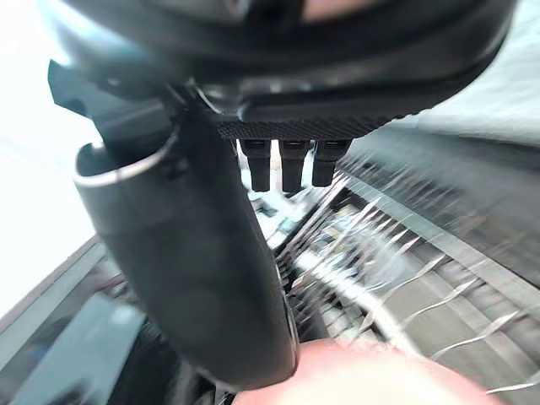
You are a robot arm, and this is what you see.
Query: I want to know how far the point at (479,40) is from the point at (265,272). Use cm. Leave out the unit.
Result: 6.9
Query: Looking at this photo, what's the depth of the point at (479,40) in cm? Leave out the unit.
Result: 4.4
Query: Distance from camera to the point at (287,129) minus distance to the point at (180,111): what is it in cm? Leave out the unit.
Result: 2.5
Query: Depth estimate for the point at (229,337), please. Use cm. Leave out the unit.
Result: 7.1
